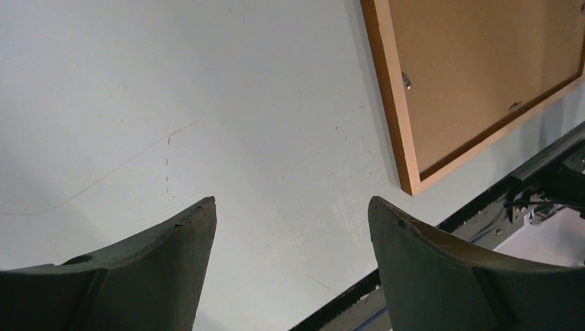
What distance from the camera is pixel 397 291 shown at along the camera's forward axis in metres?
0.108

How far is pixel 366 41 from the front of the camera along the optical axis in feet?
0.945

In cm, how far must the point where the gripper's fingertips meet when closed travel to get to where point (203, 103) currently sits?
14.4

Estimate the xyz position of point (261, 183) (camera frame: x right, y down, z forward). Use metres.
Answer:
(-0.033, 0.018, 0.301)

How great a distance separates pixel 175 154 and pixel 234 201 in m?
0.074

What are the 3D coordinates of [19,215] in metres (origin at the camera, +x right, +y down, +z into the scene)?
(-0.211, 0.038, 0.225)

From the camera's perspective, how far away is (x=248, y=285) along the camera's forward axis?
344 mm

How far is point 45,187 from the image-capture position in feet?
0.738

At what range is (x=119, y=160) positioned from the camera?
0.239m

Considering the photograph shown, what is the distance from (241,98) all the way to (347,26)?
0.392 feet

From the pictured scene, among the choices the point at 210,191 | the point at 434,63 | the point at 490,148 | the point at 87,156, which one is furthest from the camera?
the point at 490,148

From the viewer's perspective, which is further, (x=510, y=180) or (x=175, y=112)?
(x=510, y=180)

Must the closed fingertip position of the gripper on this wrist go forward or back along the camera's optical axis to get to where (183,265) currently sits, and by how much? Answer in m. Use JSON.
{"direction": "back", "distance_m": 0.045}

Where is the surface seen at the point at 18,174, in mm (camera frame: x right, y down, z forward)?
(-202, 6, 215)

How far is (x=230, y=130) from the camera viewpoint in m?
0.267

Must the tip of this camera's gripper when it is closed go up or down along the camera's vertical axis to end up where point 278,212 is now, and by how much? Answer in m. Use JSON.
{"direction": "down", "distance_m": 0.032}

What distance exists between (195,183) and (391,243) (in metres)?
0.204

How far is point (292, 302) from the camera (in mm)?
386

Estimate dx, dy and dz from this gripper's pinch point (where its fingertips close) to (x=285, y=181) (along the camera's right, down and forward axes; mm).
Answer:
(-8, -3, 162)

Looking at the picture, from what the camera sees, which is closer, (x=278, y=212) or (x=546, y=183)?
(x=278, y=212)

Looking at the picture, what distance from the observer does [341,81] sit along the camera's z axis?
29.3cm

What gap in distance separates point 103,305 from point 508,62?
1.525ft

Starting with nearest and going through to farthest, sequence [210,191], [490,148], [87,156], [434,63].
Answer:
[87,156] → [210,191] → [434,63] → [490,148]

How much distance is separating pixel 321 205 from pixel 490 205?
13.10 inches

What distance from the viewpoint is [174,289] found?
0.317 feet

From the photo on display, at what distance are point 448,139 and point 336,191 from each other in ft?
0.532

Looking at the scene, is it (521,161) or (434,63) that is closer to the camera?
(434,63)
